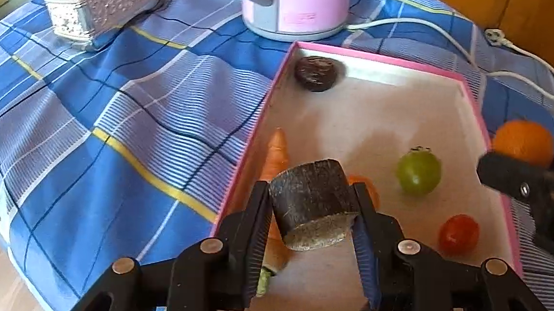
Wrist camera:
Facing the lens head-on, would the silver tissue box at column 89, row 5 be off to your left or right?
right
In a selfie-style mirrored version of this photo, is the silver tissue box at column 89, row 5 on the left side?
no
